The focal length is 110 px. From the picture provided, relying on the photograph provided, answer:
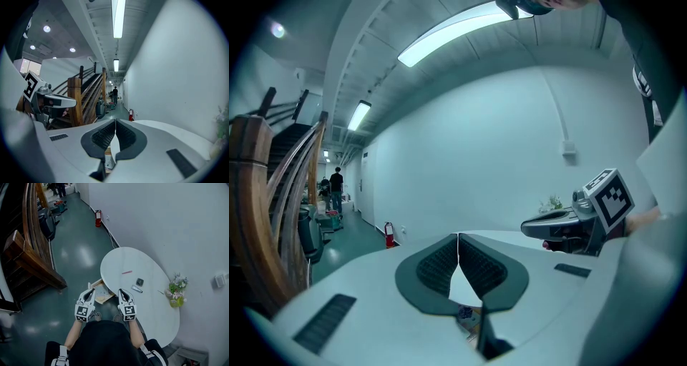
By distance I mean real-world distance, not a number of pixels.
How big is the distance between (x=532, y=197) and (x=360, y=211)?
4.263m

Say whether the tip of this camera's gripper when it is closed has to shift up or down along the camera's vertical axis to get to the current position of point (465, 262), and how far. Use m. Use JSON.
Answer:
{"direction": "down", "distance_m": 0.025}

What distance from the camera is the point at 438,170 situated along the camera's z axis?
111.5 centimetres

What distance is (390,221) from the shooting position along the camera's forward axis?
167.4 centimetres

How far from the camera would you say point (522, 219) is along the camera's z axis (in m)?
0.698

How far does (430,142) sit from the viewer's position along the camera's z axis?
1202mm

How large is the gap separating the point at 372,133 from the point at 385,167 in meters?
1.572

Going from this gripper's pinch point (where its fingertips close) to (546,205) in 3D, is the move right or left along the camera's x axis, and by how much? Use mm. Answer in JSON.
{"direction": "right", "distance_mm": 523}

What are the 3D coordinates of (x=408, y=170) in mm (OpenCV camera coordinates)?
(-669, -126, 1402)

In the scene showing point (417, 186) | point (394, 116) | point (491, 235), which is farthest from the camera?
point (394, 116)

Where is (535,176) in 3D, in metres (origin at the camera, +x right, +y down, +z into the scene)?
(0.551, -0.030, 0.668)

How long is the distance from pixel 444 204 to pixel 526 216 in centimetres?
72.9

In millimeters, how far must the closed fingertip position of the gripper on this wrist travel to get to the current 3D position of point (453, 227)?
977

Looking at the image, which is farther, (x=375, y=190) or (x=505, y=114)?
(x=375, y=190)

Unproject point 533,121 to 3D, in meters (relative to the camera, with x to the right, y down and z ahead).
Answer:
(0.579, -0.447, 0.666)

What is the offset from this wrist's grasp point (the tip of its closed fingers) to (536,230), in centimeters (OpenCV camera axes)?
(12.3, 2.9, 3.6)

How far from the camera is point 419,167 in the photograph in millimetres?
1277

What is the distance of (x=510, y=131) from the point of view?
0.762 meters

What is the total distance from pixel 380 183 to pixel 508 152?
88.58 inches

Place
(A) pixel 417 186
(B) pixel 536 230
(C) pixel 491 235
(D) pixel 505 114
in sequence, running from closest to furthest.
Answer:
(B) pixel 536 230 < (C) pixel 491 235 < (D) pixel 505 114 < (A) pixel 417 186

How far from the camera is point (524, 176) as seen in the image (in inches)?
27.83

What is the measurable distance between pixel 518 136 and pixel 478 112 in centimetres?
44.0

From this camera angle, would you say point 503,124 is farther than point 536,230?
Yes

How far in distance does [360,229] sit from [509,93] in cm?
366.4

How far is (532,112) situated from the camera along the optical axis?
664 millimetres

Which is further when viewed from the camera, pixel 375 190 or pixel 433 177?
pixel 375 190

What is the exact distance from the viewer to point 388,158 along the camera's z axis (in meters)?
1.742
